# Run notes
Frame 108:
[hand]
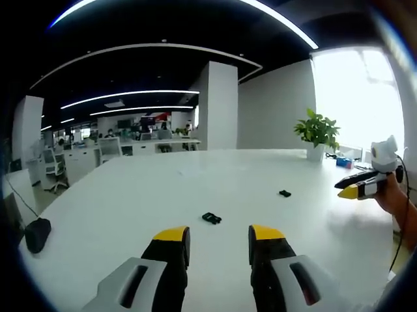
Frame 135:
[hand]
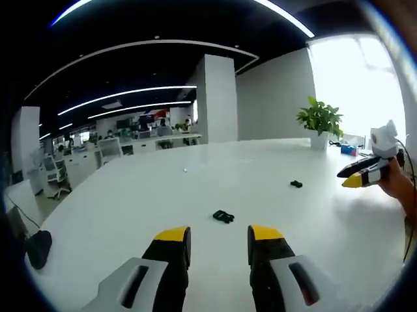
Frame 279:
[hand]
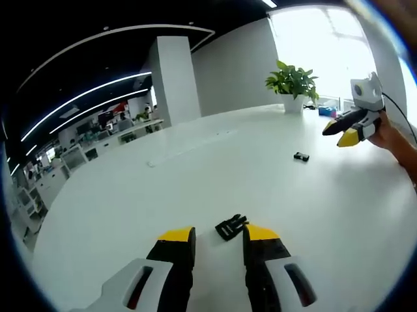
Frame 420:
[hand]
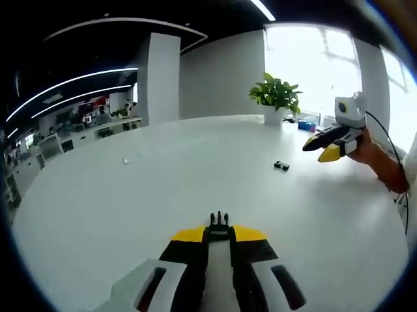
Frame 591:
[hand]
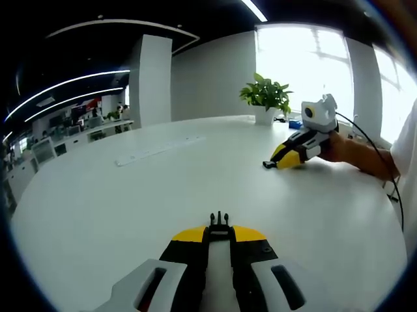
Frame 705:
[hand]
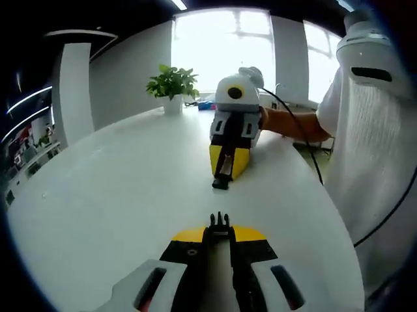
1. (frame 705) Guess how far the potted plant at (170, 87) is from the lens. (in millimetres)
around 737 mm
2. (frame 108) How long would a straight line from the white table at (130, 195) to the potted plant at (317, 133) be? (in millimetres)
around 1016 mm
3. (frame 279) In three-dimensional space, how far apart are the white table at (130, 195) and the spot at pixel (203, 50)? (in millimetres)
around 3603 mm
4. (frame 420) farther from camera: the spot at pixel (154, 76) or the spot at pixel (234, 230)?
the spot at pixel (154, 76)
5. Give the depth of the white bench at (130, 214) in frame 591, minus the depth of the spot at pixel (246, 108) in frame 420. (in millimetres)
-2179 mm
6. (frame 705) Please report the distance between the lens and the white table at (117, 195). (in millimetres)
around 174 mm
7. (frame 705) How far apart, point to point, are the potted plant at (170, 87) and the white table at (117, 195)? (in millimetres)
around 778 mm
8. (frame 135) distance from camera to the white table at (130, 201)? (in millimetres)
around 262 mm
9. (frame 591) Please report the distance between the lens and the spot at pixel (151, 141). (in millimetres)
around 453 mm
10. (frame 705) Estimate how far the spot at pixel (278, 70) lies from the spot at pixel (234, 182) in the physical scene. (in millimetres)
around 2317 mm
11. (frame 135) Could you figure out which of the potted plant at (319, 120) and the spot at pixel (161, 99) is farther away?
the spot at pixel (161, 99)
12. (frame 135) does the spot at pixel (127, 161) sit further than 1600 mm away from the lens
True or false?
false
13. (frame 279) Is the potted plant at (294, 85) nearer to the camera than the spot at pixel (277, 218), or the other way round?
the spot at pixel (277, 218)
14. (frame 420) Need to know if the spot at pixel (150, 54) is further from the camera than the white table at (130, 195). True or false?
true
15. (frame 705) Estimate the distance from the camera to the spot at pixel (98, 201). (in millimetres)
around 156 mm
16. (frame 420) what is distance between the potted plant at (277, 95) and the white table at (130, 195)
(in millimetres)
around 885 mm
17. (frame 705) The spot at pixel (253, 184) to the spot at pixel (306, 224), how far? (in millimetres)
around 96 mm
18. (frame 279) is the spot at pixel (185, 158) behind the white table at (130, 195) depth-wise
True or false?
true
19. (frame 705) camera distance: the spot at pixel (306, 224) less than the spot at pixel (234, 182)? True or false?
true
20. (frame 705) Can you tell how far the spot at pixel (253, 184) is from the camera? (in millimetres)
around 195 mm
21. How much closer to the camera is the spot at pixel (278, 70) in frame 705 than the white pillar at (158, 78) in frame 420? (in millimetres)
342 mm
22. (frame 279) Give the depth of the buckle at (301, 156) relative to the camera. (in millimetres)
around 230 mm
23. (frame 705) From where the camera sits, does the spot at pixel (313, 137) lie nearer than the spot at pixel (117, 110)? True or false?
true
